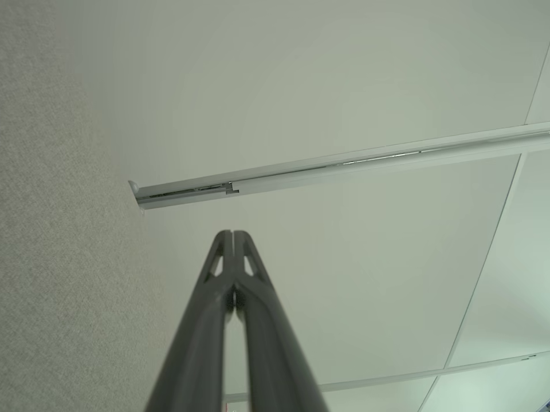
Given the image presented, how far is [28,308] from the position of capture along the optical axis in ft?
0.533

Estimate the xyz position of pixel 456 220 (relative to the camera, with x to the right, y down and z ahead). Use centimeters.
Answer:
(54.3, 4.6, 90.8)

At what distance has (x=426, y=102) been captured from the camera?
728 mm

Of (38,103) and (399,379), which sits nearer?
(38,103)

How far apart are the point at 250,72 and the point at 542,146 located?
0.790 meters

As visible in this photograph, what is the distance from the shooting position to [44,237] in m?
0.190

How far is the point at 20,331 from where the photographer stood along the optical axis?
153mm

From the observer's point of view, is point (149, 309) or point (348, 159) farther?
point (348, 159)

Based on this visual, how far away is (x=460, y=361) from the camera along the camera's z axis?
4.309 feet

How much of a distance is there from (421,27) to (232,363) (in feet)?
3.928

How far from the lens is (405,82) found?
0.699 m

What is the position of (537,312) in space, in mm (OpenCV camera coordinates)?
(1059, 431, 1202)

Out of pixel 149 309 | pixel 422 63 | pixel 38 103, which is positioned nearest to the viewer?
pixel 38 103

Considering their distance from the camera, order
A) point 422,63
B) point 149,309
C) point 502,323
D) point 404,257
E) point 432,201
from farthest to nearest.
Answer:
point 502,323 > point 404,257 > point 432,201 > point 422,63 > point 149,309

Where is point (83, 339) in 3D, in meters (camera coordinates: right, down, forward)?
(-0.158, 0.111, 0.209)

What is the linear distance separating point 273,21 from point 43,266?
0.612 m

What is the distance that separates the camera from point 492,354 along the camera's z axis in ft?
4.332

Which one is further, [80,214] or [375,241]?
[375,241]

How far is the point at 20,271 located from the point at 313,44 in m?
0.655

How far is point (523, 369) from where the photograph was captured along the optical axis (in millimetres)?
1447

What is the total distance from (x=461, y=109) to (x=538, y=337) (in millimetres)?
1217

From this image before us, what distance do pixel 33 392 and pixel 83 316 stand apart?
0.068 meters

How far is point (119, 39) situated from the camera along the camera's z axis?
21.95 inches
